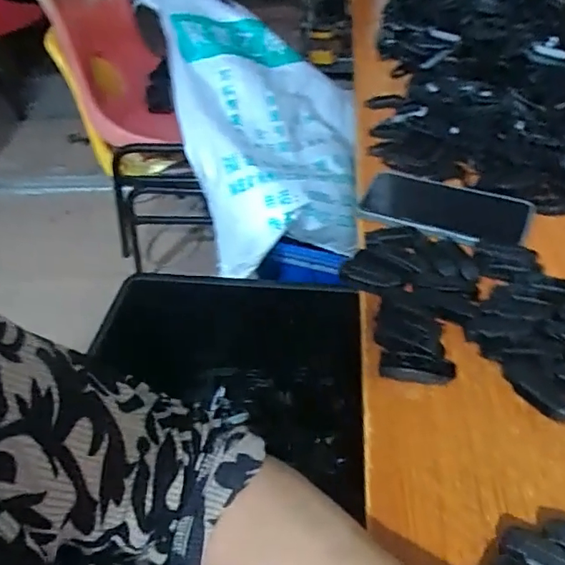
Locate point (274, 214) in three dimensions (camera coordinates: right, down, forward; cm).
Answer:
(-1.2, -11.6, 87.9)

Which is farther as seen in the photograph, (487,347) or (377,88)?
(377,88)

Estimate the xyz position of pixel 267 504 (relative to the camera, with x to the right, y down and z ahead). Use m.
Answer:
(-0.008, 0.126, 0.296)

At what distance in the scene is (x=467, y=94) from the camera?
63.0cm

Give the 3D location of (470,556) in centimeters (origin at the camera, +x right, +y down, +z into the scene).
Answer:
(11.2, 16.3, 30.7)

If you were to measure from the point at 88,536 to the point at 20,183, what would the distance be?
5.744 feet

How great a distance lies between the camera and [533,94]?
572mm

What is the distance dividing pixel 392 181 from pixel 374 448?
0.310 meters

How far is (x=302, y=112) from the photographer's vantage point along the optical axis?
1046 mm

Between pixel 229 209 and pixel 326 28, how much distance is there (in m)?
1.208

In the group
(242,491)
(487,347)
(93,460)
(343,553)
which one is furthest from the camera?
(487,347)

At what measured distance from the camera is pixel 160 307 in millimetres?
939

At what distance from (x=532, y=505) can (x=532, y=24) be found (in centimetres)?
63.3

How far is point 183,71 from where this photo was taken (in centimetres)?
98.8

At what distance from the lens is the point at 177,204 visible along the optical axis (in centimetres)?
141.0

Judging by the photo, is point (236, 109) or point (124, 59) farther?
point (124, 59)

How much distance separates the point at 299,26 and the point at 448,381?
2.501 m

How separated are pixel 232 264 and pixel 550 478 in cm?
67.1

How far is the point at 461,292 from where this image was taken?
1.431 ft

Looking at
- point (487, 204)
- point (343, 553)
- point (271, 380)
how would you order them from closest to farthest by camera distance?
point (343, 553) → point (487, 204) → point (271, 380)

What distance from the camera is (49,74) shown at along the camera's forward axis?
6.512 feet

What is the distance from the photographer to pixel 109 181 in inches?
61.93

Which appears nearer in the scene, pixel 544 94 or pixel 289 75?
pixel 544 94
